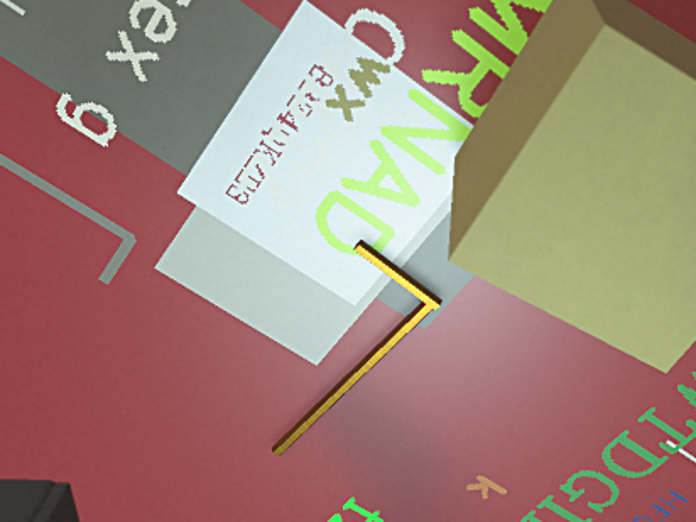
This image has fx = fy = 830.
The estimated distance from the hex key located at 377,352 to the cube located at 627,178 is 3 in.
The depth of the cube located at 627,178 is 5 in.
The spot at 286,342 and the spot at 482,267 are 3 in apart.
Looking through the camera, the spot at 286,342 is about 8 in away.
The estimated depth of the hex key located at 377,352 from the camera is 8 in.
From where the picture was taken, the spot at 2,196 is about 7 in away.
The spot at 615,147 has a depth from the camera of 5 in.
Out of the spot at 482,267 and the spot at 125,326, closest to the camera is the spot at 482,267.
